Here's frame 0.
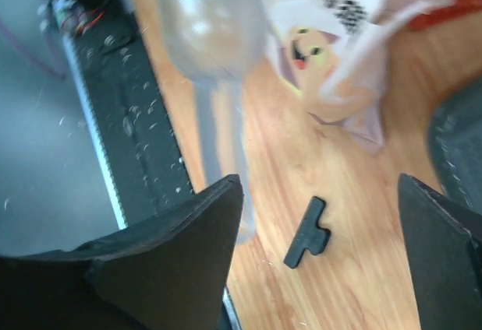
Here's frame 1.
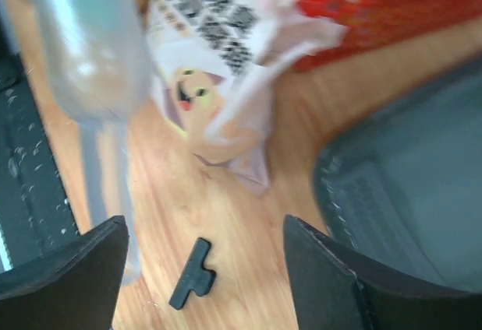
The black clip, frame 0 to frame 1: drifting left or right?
left
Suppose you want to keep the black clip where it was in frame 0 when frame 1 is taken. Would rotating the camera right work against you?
yes
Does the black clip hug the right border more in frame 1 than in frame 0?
no
